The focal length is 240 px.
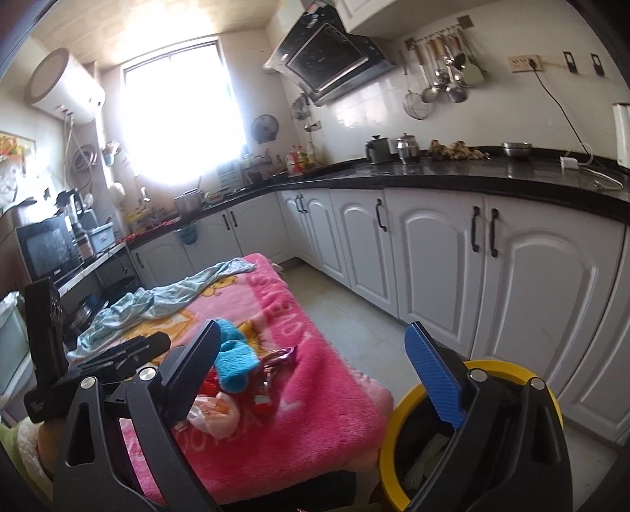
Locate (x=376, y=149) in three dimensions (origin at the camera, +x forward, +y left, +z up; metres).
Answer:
(1.299, -0.377, 0.653)

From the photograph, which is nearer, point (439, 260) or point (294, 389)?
point (294, 389)

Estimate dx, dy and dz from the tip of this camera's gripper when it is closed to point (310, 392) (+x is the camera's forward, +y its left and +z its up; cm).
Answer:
(16.4, 0.5, -14.6)

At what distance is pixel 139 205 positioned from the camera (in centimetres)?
180.0

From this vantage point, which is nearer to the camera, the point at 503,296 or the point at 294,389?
the point at 294,389

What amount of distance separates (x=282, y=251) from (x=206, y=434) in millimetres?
1806

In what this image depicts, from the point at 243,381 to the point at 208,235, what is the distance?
164.4 centimetres

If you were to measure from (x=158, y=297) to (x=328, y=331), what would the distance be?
2.886 feet

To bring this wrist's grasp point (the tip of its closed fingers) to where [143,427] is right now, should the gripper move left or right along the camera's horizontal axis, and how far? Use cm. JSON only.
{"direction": "left", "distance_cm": 4.8}

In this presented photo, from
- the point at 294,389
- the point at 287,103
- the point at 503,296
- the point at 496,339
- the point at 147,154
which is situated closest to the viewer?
the point at 294,389

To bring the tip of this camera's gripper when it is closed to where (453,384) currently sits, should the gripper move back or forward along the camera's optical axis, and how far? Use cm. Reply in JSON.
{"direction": "back", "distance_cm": 6.4}

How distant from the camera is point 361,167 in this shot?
1328mm

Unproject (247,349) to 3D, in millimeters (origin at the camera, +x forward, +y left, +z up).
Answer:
(323, 95, -131)

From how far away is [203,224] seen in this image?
1699mm

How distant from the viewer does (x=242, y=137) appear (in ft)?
7.046

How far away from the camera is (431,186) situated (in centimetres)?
60.4

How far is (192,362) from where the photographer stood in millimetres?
82

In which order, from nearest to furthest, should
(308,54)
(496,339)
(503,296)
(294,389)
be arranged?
(294,389) < (503,296) < (496,339) < (308,54)

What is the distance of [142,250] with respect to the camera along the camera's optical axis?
59.83 inches

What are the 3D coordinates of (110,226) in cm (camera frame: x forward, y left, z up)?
(128.5, 147.0, 23.7)

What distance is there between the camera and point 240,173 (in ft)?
7.291

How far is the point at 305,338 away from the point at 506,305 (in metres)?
0.559

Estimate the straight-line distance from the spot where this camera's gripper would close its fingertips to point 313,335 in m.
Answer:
0.298

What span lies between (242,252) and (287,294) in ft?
4.601

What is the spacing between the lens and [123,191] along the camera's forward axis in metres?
1.635

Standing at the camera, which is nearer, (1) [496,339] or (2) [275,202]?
(1) [496,339]

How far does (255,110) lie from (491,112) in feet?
7.172
